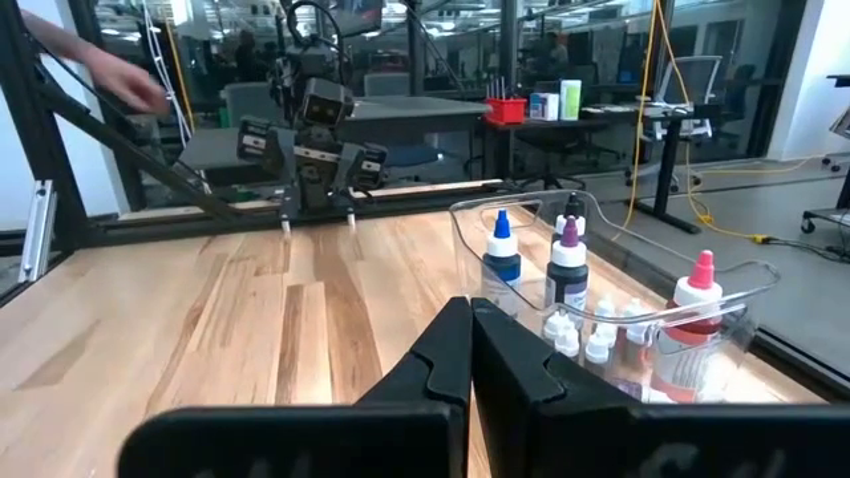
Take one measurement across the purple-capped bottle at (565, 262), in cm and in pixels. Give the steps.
Physical span ≈ 3.0 cm
Endpoints: (550, 261), (586, 264)
Span in pixels = √((586 - 550)² + (264 - 261)²) = 36 px
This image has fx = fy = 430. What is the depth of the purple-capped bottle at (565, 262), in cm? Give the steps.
Distance from the camera = focal length × physical span / span in pixels = 430 × 3.0 / 36 = 35.8 cm
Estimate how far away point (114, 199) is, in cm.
309.8
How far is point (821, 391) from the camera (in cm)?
33.1
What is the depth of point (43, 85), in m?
0.57
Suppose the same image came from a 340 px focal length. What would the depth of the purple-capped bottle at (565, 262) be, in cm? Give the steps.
Distance from the camera = focal length × physical span / span in pixels = 340 × 3.0 / 36 = 28.3 cm
